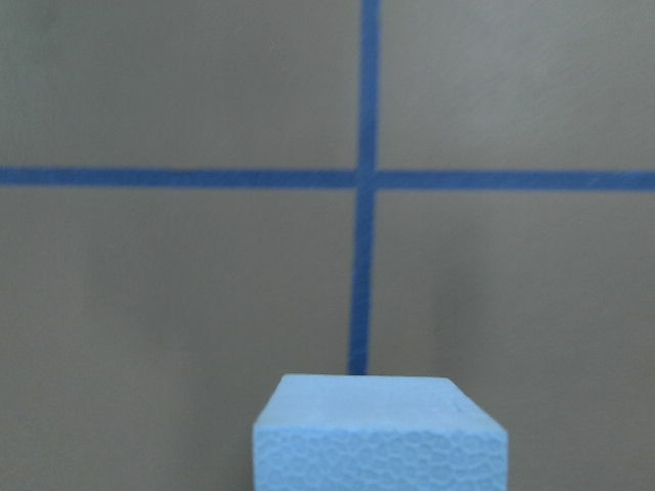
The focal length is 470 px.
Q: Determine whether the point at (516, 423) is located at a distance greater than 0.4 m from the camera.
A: No
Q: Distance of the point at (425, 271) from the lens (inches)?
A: Approx. 8.6 in
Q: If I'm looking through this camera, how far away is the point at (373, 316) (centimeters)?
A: Approx. 21.8 cm
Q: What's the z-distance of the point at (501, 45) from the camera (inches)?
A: Approx. 8.8 in
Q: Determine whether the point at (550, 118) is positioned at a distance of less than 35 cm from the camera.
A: Yes
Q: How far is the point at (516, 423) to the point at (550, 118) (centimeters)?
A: Approx. 14.2 cm
